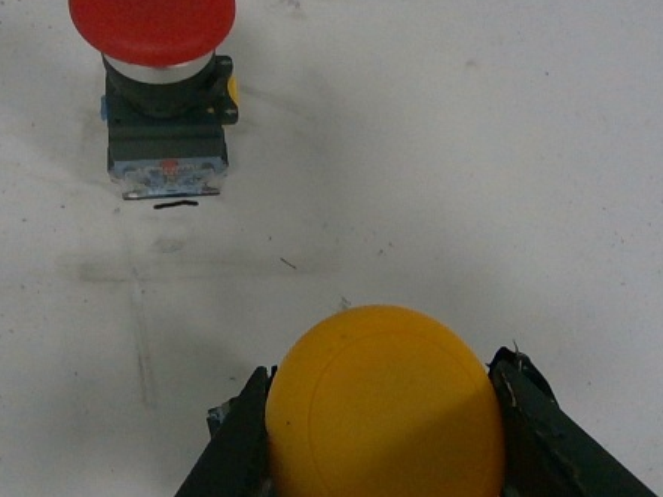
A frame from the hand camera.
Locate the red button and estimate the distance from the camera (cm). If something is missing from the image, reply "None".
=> (154, 2), 13.8 centimetres
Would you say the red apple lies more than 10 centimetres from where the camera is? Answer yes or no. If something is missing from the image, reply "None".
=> None
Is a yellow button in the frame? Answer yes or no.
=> yes
